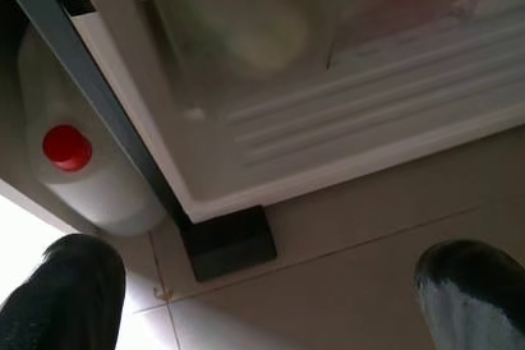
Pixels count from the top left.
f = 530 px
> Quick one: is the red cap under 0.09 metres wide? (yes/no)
Yes.
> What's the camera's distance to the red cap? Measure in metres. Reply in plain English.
Measured from the camera, the red cap is 0.481 metres away.
